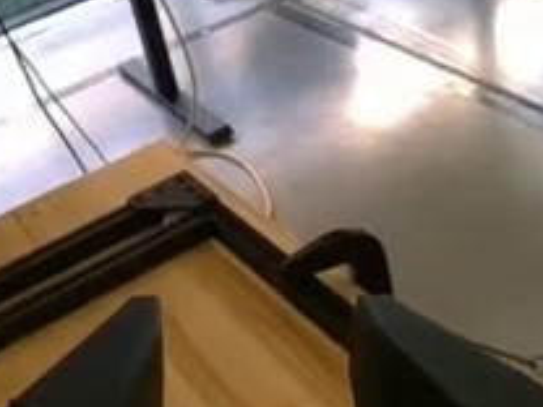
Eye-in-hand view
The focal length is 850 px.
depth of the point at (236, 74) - 2.90 m
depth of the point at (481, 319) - 1.77 m
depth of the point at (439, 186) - 2.16 m
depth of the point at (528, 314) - 1.75 m
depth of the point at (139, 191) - 0.74 m
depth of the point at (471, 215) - 2.04 m
